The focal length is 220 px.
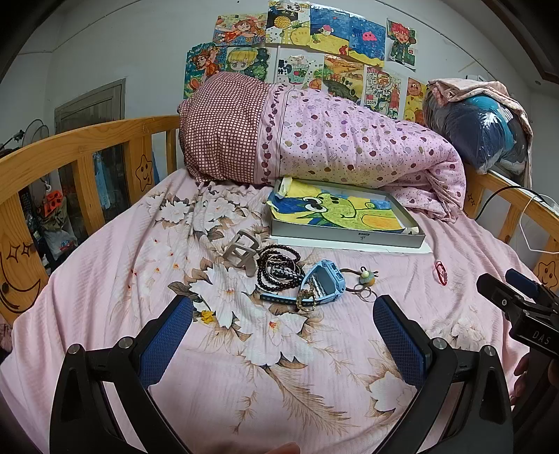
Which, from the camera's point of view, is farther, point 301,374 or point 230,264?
point 230,264

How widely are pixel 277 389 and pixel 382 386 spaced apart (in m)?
0.112

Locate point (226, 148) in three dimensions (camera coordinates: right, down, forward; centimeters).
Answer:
(-14.6, -23.6, 53.8)

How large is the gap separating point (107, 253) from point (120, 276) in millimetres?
64

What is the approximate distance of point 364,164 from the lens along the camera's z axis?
52.0cm

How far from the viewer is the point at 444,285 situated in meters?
0.307

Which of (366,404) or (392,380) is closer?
(366,404)

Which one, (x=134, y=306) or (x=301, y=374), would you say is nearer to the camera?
(x=301, y=374)

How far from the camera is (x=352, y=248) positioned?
398mm

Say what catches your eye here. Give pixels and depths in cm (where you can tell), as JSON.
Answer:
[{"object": "rolled pink quilt", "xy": [332, 146], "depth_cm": 51.3}, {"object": "blue watch", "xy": [323, 283], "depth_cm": 28.4}, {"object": "shallow grey box", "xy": [345, 237], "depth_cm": 40.7}, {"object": "red string bracelet", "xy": [441, 273]}, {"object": "yellow charm", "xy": [364, 280], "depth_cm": 31.1}]

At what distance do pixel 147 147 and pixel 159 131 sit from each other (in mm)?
81

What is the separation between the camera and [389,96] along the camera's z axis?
3.385ft

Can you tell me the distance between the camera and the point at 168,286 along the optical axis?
0.825 ft

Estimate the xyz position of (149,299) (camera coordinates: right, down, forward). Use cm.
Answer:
(-17.2, 8.4, 23.6)

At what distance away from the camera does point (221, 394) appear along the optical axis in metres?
0.153

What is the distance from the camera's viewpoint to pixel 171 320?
0.272ft

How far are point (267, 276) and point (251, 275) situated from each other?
0.078 ft

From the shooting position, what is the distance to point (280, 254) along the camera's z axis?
1.184 feet
